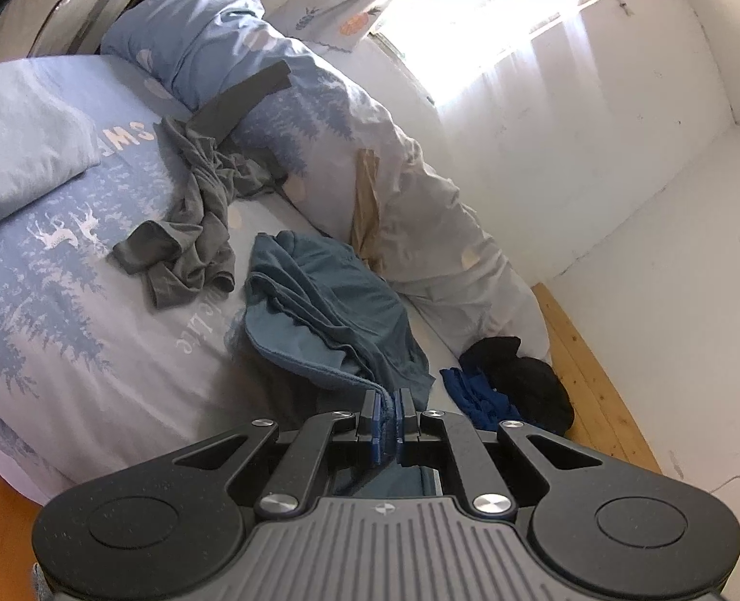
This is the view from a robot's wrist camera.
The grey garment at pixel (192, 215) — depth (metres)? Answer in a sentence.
From where the picture was taken, the grey garment at pixel (192, 215) is about 0.421 metres away.
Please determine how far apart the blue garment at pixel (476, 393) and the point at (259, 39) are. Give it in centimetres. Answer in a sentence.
The blue garment at pixel (476, 393) and the point at (259, 39) sit about 109.3 centimetres from each other.
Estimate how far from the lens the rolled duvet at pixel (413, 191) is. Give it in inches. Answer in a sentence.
From where the picture was taken, the rolled duvet at pixel (413, 191) is about 34.4 inches away.
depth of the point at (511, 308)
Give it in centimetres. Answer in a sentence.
The z-distance from the camera to the point at (511, 308) is 114.3 centimetres.
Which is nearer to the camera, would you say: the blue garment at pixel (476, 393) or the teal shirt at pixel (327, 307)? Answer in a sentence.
Between the blue garment at pixel (476, 393) and the teal shirt at pixel (327, 307), the one more in the foreground is the teal shirt.
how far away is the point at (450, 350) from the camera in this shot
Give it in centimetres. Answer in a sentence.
The point at (450, 350) appears at a camera distance of 109.1 centimetres.
